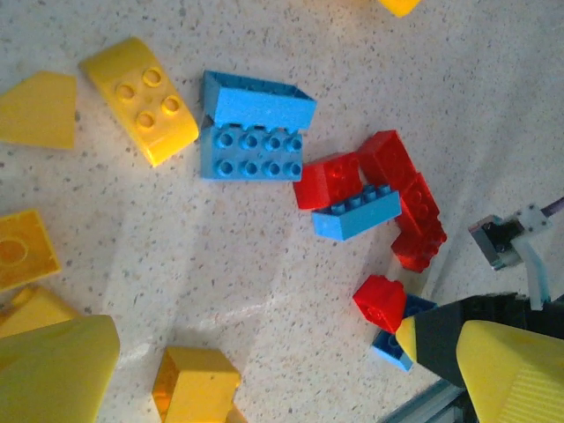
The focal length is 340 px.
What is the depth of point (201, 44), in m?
0.206
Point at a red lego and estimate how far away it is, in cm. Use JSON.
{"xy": [381, 299], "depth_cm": 27.6}
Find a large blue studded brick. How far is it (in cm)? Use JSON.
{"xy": [235, 153], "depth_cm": 20.6}
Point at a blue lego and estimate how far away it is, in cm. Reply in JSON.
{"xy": [345, 219], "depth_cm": 24.0}
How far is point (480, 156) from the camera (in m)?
0.376
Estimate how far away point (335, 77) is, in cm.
26.1
